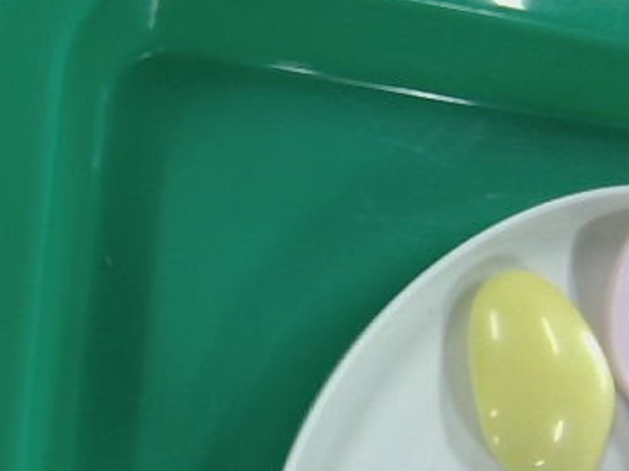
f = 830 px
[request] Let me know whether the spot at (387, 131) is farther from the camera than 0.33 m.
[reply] no
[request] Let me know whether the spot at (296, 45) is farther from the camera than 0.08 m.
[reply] yes
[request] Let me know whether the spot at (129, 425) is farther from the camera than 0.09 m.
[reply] yes
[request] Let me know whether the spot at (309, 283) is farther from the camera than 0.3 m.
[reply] no
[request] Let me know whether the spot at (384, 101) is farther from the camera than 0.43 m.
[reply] no
